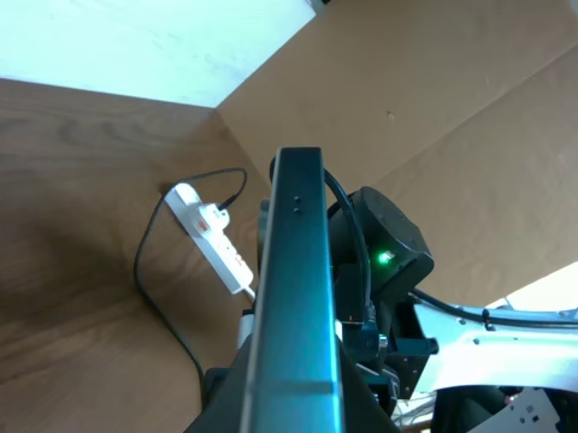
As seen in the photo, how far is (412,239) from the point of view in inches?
10.07

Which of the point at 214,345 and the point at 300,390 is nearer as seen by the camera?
the point at 300,390

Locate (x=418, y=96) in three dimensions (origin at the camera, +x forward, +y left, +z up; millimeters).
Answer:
(926, -311, 287)

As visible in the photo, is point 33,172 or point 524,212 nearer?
point 33,172

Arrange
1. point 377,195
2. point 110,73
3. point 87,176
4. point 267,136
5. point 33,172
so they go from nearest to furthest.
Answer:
point 377,195
point 33,172
point 87,176
point 110,73
point 267,136

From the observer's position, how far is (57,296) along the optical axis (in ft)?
1.346

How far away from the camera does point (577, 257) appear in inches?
34.59

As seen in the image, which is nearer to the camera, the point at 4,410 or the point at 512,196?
the point at 4,410

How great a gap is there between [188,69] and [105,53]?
0.225 metres

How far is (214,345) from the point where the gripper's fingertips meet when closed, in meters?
0.499

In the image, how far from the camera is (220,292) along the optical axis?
2.100 ft

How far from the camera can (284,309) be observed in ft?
0.248

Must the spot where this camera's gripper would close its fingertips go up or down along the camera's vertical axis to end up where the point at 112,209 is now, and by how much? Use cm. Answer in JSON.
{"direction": "up", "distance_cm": 4.3}

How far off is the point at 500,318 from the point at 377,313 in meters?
0.132

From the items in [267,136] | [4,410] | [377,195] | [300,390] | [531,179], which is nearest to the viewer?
[300,390]

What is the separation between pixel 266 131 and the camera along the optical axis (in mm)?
1064

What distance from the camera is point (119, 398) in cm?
40.1

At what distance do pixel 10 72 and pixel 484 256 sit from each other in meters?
0.989

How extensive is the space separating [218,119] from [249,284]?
0.533 metres

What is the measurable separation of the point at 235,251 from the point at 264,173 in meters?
0.434

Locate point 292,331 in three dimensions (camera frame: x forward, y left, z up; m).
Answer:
(0.072, -0.001, -0.021)

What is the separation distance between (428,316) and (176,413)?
30.9cm

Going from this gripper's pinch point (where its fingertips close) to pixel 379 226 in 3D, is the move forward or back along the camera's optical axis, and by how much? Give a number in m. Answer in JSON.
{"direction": "forward", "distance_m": 0.144}

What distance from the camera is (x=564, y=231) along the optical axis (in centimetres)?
87.9

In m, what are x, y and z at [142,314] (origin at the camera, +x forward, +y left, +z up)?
(0.487, 0.179, -0.121)

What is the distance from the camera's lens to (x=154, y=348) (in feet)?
1.548

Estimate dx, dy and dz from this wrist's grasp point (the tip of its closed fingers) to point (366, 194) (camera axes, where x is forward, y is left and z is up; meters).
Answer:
(0.167, -0.050, 0.049)
